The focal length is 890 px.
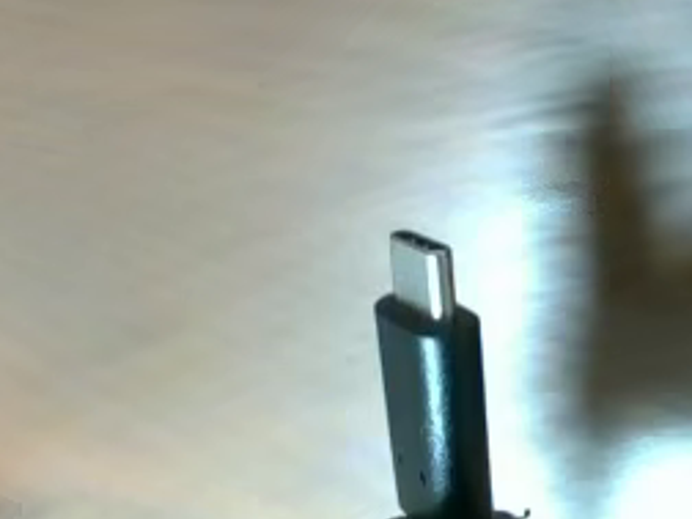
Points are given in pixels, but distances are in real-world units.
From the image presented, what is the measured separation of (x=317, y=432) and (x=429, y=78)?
0.203ft

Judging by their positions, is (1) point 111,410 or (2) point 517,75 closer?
(2) point 517,75

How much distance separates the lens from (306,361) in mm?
135

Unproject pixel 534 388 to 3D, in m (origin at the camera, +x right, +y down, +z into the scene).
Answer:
(0.024, 0.016, 0.110)

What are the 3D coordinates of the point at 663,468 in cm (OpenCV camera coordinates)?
(3.8, 2.5, 10.3)

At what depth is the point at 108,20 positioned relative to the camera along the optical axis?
0.133 m

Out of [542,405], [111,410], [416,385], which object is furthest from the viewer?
[111,410]

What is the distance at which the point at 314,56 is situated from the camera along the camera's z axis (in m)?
0.112

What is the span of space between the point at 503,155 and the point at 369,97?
19 mm

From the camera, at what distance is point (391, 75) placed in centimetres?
10.6

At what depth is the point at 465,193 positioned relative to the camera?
10.6 cm

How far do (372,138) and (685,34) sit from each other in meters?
0.041

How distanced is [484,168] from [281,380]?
0.054 m

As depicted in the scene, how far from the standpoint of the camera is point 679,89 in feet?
0.281

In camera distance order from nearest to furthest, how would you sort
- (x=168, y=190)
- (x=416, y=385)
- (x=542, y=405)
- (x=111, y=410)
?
(x=416, y=385), (x=542, y=405), (x=168, y=190), (x=111, y=410)

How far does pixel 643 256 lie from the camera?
0.310 ft

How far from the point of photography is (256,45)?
11.8cm

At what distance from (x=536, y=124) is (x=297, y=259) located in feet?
0.145

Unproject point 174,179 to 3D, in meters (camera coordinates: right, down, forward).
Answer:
(-0.025, -0.012, 0.138)

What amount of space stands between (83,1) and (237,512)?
9.0cm

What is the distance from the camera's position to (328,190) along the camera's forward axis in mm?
119

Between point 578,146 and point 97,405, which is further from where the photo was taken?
point 97,405

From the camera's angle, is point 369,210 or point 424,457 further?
point 369,210
